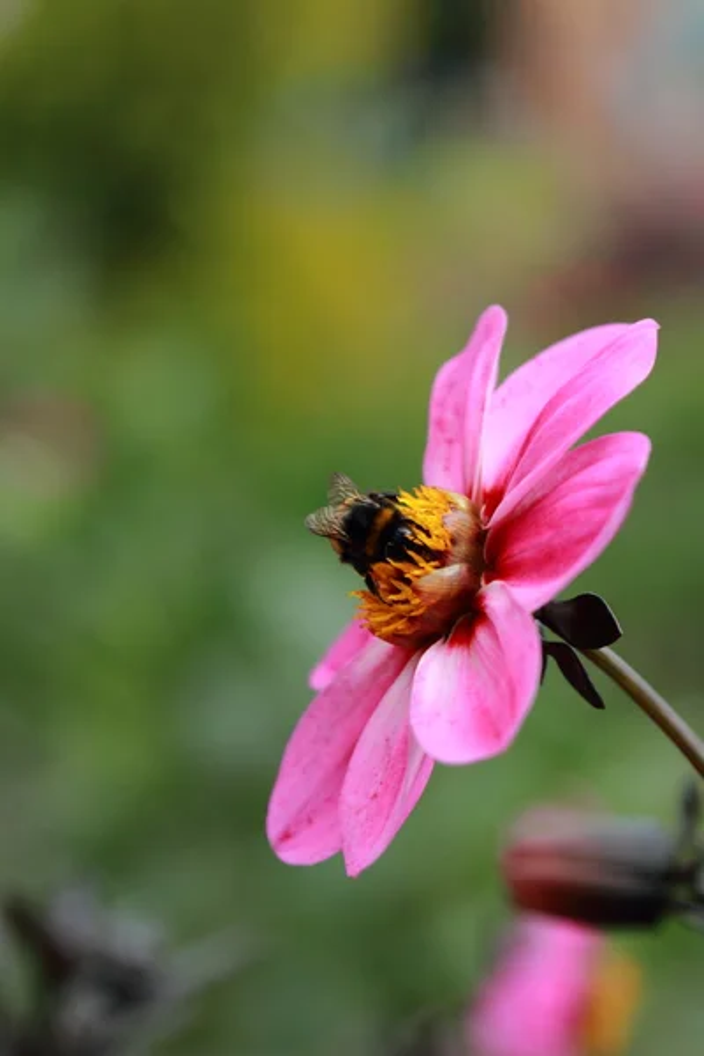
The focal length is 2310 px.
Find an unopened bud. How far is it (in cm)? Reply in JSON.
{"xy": [592, 868], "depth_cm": 34.6}
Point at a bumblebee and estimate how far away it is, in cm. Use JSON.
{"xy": [363, 527], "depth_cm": 31.0}
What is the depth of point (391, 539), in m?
0.31
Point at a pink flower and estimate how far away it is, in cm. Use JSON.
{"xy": [458, 583], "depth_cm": 31.1}
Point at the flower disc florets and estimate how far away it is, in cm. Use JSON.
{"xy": [425, 569], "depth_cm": 30.9}
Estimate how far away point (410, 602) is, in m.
0.31
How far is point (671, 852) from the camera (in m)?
0.34
